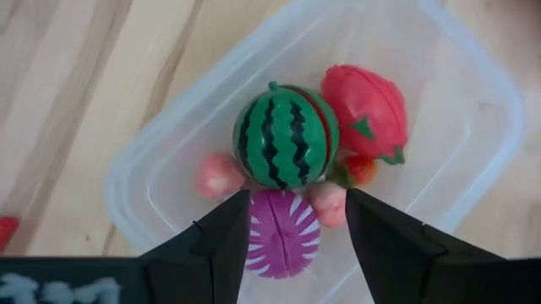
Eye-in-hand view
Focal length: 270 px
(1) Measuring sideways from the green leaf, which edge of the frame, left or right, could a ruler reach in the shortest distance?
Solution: Right
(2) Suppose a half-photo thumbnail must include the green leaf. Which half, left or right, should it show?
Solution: Right
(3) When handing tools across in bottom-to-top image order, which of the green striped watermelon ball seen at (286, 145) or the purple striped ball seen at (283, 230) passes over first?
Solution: The purple striped ball
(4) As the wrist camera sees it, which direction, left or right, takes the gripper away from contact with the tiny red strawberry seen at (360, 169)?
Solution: Left
